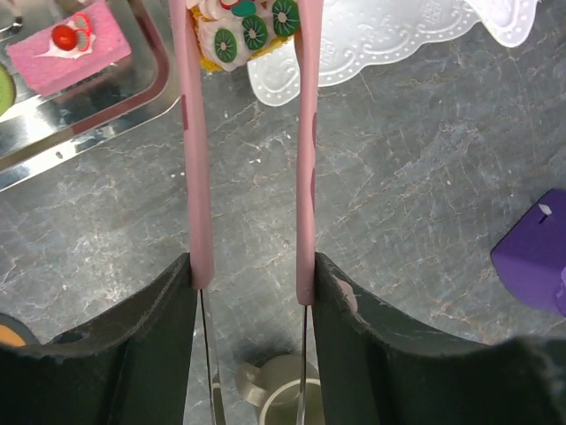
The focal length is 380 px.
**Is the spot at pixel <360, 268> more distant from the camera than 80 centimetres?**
no

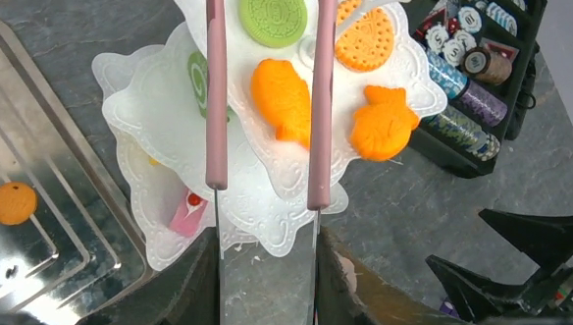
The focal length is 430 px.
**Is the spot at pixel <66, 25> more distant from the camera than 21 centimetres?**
yes

